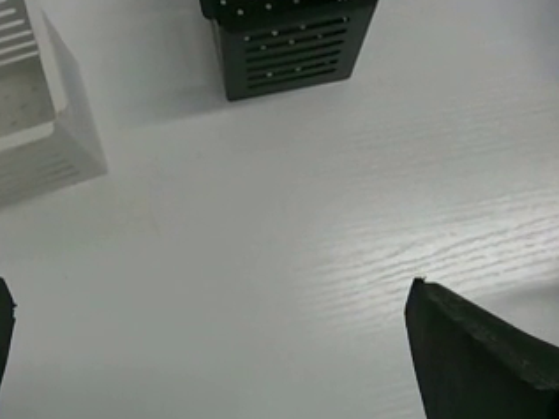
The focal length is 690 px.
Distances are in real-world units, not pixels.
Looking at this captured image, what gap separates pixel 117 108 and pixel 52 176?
6.4 cm

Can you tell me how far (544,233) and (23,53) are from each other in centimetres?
31.0

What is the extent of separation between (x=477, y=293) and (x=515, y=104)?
11.4cm

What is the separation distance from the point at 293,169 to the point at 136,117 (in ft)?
0.32

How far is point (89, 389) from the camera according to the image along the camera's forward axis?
1.229 ft

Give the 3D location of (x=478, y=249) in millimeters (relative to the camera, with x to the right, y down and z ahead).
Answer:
(112, 22, 397)

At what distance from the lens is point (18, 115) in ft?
1.30

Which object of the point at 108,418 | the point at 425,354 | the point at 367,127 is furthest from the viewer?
the point at 367,127

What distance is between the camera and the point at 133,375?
377mm

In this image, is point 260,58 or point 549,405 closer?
point 549,405

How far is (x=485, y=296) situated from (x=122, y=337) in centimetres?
20.4

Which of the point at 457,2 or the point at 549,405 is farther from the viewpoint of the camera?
the point at 457,2

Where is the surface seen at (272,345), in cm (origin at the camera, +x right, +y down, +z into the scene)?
(-0.4, 7.5, 38.3)

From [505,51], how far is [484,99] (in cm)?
3.3

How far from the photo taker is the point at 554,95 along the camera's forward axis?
16.32 inches

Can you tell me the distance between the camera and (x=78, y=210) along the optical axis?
39.2 centimetres

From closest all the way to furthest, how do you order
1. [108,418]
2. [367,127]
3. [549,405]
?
[549,405] → [108,418] → [367,127]

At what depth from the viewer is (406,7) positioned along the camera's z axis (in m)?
0.42

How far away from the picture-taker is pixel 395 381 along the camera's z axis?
38.2cm

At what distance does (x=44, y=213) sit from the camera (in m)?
0.39

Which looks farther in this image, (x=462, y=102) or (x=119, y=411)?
(x=462, y=102)

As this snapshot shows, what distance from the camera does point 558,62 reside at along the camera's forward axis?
1.373 ft

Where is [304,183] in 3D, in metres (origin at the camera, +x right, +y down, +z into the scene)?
(0.014, -0.015, 0.400)
